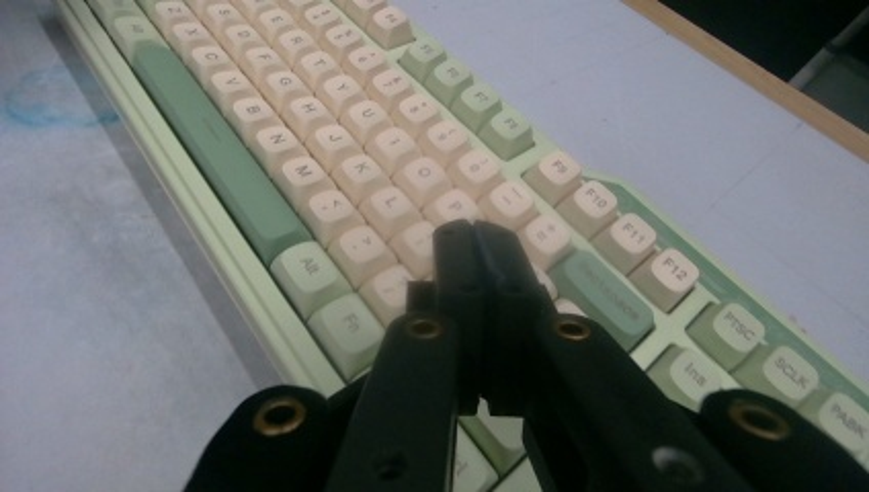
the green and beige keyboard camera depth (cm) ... 17.3
